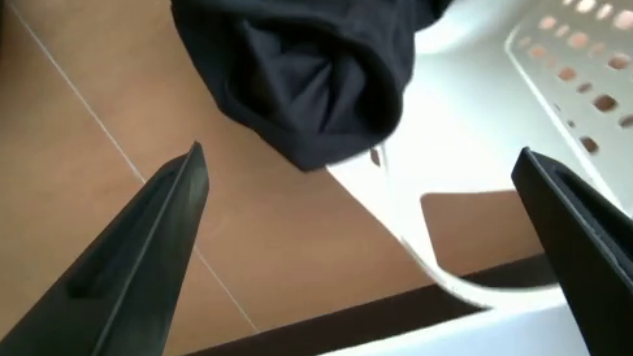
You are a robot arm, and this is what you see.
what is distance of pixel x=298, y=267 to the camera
That's 770 millimetres.
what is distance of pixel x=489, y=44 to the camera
That's 496 millimetres.
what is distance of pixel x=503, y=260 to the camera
That's 719 millimetres.
